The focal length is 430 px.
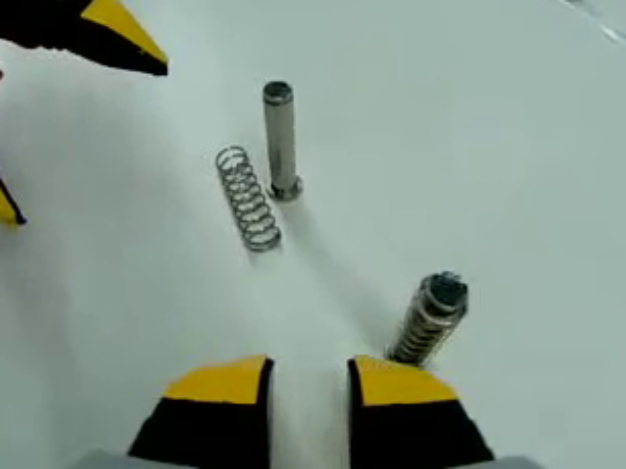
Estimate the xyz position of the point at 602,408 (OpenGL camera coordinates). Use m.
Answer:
(0.116, -0.077, -0.137)

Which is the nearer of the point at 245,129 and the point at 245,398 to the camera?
the point at 245,398

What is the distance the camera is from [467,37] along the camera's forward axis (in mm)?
278

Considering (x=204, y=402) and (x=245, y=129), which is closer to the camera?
(x=204, y=402)

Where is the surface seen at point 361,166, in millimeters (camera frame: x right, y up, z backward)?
(24, 33, -207)

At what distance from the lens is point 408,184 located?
201 millimetres

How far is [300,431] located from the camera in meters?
0.140

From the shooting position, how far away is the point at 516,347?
155 millimetres

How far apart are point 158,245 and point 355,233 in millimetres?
86

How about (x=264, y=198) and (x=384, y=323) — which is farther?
(x=264, y=198)

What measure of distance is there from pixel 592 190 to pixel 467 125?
8.1cm

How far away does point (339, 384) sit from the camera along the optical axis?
0.150m

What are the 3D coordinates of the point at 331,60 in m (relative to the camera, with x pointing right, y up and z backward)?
(0.012, 0.110, -0.257)

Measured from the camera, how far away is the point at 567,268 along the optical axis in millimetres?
174

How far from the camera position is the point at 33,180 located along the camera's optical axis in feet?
0.652

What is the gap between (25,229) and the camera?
0.181 m

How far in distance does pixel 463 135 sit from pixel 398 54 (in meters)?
0.082

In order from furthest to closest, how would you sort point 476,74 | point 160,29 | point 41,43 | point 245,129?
point 160,29 > point 476,74 > point 245,129 > point 41,43

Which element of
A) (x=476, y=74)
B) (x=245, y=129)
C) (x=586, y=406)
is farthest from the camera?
(x=476, y=74)

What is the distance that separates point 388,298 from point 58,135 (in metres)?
0.203

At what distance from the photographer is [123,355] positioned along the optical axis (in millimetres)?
152

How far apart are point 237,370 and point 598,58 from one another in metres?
0.351

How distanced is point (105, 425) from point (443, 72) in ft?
0.866
